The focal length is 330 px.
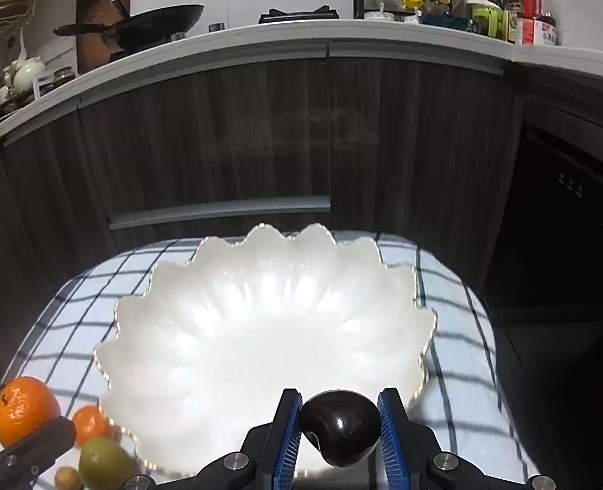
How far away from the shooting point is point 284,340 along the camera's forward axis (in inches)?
12.44

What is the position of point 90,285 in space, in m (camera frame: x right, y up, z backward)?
(-0.324, -0.045, -0.436)

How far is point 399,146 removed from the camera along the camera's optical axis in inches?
26.31

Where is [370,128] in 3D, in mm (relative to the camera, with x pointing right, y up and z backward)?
(134, 245, -653)

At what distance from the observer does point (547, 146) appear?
47.3 centimetres

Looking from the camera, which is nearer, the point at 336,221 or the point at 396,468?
the point at 396,468

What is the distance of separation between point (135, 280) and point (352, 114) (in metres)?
0.501

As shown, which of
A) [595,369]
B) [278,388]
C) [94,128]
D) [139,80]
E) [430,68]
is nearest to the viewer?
[278,388]

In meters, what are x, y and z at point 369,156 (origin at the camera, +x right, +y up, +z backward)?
(0.138, 0.193, -0.686)

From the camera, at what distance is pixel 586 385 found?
35.1cm

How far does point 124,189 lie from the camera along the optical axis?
755 mm

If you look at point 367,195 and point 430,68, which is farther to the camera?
point 367,195

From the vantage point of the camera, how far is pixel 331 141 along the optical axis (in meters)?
0.677

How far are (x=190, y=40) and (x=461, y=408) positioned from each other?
0.727 metres

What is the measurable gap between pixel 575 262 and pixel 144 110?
89.1 cm

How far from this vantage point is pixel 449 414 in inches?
8.68

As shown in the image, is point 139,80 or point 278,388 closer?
point 278,388

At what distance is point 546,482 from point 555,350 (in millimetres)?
589

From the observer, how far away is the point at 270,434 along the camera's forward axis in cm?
8.0

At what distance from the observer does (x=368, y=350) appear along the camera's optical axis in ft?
0.926

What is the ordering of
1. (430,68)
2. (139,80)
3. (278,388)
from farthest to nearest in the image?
1. (139,80)
2. (430,68)
3. (278,388)

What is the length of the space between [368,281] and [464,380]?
0.132 meters

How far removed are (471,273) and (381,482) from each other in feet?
2.479
